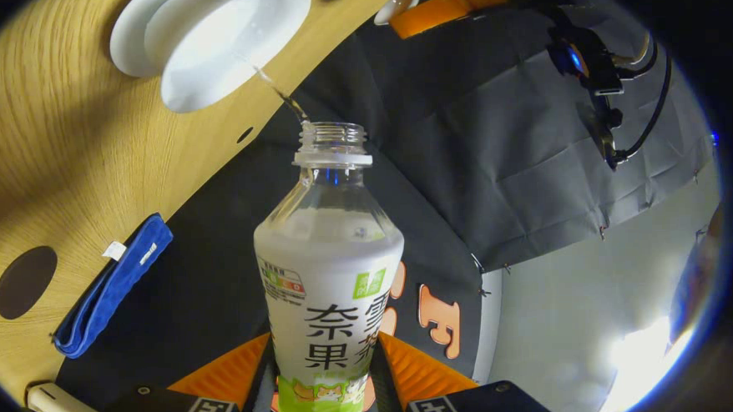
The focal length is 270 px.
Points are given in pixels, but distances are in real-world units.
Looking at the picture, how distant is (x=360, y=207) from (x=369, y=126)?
100.0 cm

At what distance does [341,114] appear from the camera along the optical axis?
0.981m

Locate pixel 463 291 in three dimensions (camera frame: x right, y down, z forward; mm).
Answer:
(463, 434, 1124)

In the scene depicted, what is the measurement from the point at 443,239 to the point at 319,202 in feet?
3.571

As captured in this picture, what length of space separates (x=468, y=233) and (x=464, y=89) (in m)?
0.786

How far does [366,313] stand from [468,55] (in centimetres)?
102.4

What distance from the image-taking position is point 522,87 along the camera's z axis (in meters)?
0.820

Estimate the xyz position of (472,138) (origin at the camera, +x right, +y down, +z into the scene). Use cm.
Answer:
(45.5, -32.3, 104.2)

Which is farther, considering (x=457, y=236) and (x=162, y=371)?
(x=457, y=236)

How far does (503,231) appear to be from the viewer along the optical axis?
1.334 m

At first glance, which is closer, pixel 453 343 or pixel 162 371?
pixel 162 371

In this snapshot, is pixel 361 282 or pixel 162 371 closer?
pixel 361 282

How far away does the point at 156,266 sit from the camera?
0.364m

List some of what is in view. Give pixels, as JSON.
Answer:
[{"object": "water bottle", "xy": [328, 284]}]

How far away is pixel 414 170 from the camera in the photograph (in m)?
1.113

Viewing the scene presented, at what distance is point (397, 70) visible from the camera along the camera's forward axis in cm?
85.4

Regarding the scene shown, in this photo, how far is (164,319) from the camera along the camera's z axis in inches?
12.70

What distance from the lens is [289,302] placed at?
83 millimetres
